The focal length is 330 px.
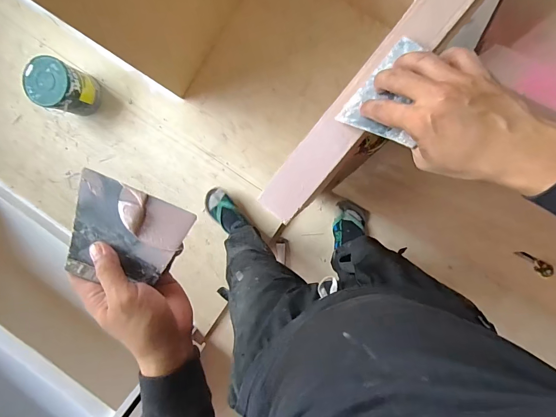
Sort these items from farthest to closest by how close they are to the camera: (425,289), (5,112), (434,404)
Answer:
(5,112) > (425,289) > (434,404)

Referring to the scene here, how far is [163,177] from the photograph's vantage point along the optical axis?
1.38 metres

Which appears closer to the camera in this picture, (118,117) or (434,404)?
(434,404)

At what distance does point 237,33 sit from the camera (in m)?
1.11

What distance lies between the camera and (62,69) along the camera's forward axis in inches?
40.54

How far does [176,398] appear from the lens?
1.004 ft

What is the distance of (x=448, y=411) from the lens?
0.23m

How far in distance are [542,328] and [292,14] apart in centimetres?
139.7

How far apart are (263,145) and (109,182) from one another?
1.02 meters

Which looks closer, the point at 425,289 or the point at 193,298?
the point at 425,289

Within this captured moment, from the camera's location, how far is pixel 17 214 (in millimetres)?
1262

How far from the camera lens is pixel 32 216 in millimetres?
1291

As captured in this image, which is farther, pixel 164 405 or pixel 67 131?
pixel 67 131

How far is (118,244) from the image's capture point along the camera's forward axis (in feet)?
1.01

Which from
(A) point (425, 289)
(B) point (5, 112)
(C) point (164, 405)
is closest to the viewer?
(C) point (164, 405)

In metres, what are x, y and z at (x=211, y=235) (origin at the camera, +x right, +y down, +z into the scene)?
(-0.262, 0.105, 1.271)

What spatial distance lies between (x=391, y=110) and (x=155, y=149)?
1.18 meters

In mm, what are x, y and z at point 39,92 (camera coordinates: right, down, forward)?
(-781, -379, 1031)

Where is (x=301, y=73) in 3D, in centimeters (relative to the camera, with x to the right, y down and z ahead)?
(8.1, -49.1, 122.2)

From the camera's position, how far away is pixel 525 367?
0.28 m

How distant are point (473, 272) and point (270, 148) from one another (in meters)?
0.86

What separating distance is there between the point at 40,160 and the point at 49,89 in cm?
28.1

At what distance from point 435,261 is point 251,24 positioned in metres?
1.06
